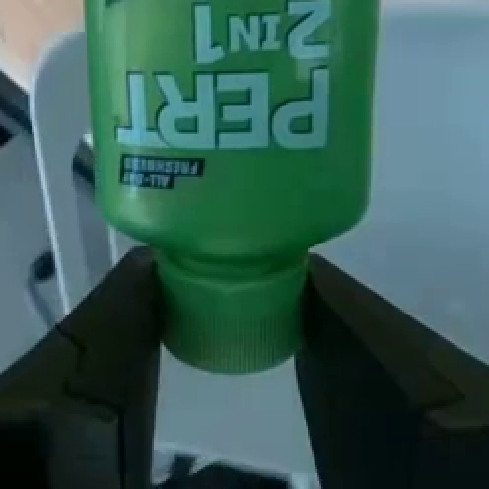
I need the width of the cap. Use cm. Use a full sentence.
Width-wise, the cap comes in at 1.8 centimetres.
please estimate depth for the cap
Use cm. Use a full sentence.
The z-distance from the camera to the cap is 8.5 centimetres.
